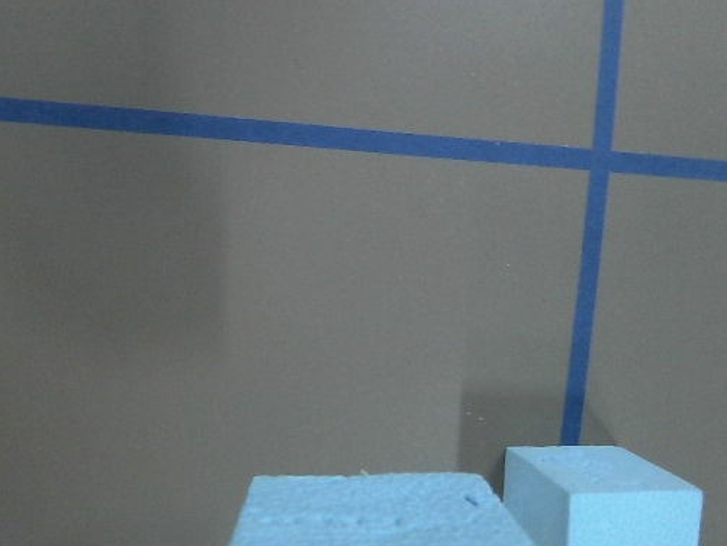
How much is the distance from the spot at pixel x=389, y=278 to the spot at pixel x=270, y=289?
A) 9 cm B) 6 cm
-> B
From where this photo was taken, how far away is the spot at pixel x=389, y=278?
A) 31 cm B) 66 cm
-> A
need distance the spot at pixel x=705, y=238 to the spot at pixel x=176, y=143
A) 64 cm B) 17 cm C) 26 cm D) 41 cm
-> C
What's the distance between the spot at pixel x=515, y=357 and the spot at pixel x=576, y=21?
A) 4 cm B) 16 cm C) 8 cm D) 33 cm
-> B
Which lies at a shorter distance from the camera: the spot at pixel x=176, y=143 or the spot at pixel x=705, y=238?
A) the spot at pixel x=705, y=238 B) the spot at pixel x=176, y=143
-> B
From the camera, how far is the spot at pixel x=576, y=21?
A) 18 cm B) 58 cm C) 32 cm
-> C
